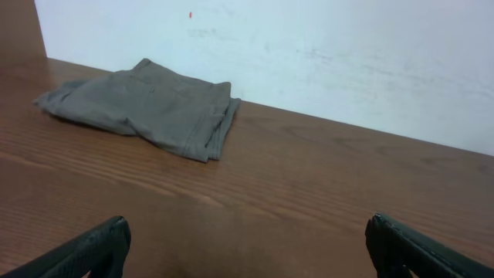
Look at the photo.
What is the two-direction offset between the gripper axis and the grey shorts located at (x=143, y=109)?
It's 17.5 centimetres left and 6.5 centimetres down in the gripper's frame.
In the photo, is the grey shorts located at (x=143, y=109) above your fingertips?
Yes.
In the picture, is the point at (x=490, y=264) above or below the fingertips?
In the picture, the point at (x=490, y=264) is below the fingertips.
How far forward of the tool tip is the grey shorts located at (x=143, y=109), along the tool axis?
Around 32.1 centimetres to go.
